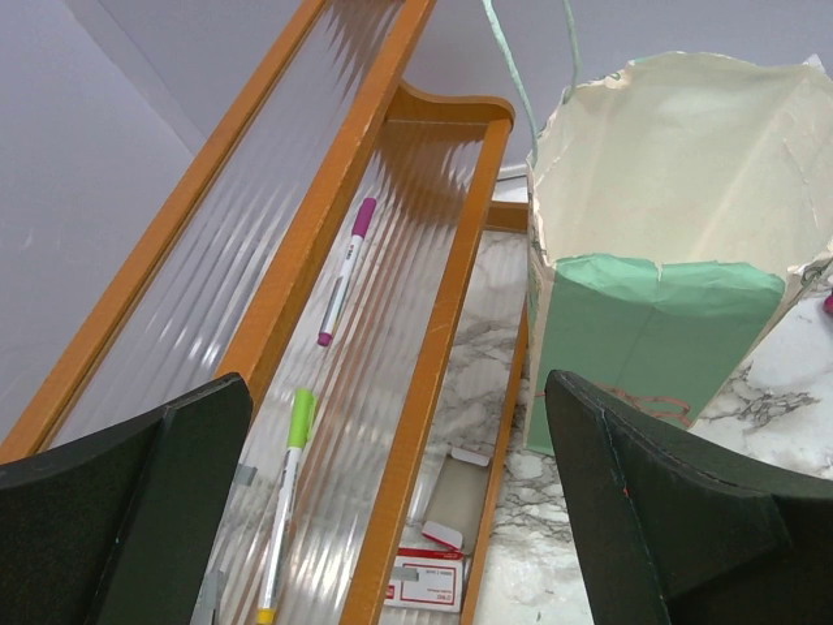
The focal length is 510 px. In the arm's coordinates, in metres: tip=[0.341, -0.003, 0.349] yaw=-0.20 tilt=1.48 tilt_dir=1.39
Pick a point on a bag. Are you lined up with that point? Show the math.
Bag: pixel (681, 179)
Where the gripper would land if lowered straight down: (481, 562)
Offset right in the image ≈ 0.188 m
Offset up in the image ≈ 0.248 m
Image right, in the arm's axes = (cos(yaw), sin(yaw)) = (cos(-0.20), sin(-0.20)) = (0.980, -0.199)
Image up, in the arm's axes = (-sin(yaw), cos(yaw)) = (0.199, 0.980)
Move = offset right × image right + offset up × image up = 0.188 × (0.980, -0.199) + 0.248 × (0.199, 0.980) = (0.234, 0.206) m
Target = tip + move = (0.341, -0.003) + (0.234, 0.206) = (0.575, 0.203) m
Length of the move = √(0.234² + 0.206²) = 0.312 m
Lined up (within 0.02 m)? 0.312 ≥ 0.02, so no
